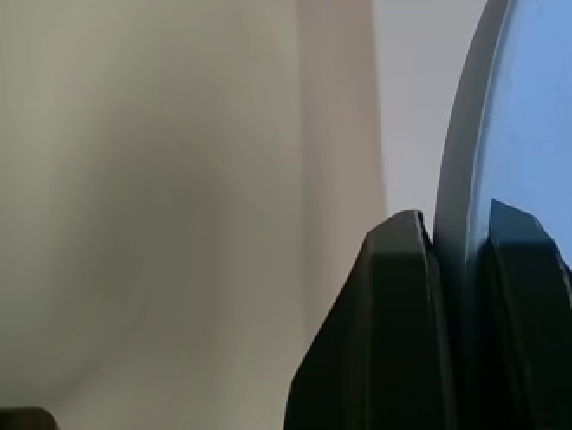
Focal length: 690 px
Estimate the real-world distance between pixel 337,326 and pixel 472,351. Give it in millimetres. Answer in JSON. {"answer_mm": 16}
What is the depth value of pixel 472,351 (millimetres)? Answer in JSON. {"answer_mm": 74}
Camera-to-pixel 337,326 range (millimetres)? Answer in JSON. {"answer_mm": 72}
